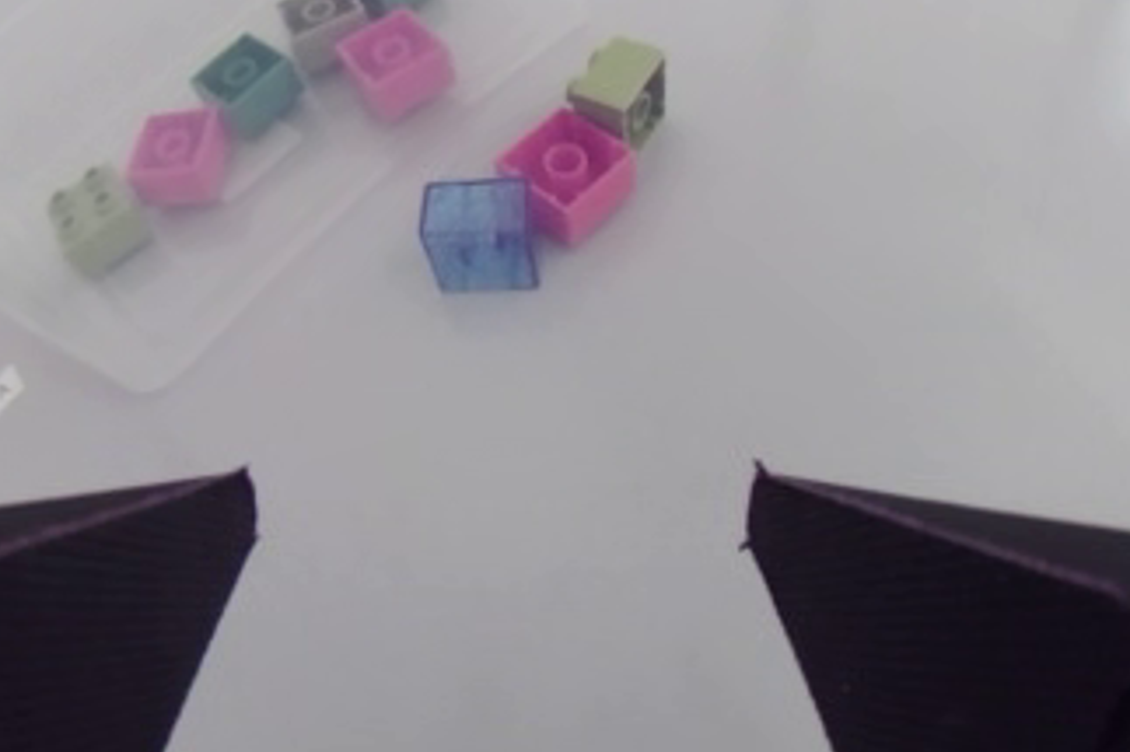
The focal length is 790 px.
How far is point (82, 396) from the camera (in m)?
0.25
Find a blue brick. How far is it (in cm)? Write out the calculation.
Position in the image: (477, 232)
Edges: (421, 236), (537, 236)
Apparent size = 537 - 421 = 116 px
Actual size ~ 3.3 cm
Distance = focal length * actual size / apparent size = 790 * 3.3 / 116 = 22.5 cm
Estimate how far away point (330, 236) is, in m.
0.27
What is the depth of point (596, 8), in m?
0.31
